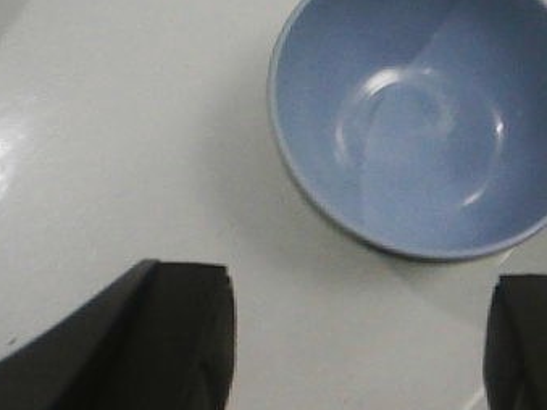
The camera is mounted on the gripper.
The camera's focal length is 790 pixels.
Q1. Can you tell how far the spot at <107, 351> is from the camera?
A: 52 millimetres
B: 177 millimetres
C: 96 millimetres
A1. C

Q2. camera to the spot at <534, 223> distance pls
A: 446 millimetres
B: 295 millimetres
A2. B

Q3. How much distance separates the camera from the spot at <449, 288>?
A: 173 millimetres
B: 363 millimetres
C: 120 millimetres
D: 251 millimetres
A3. B

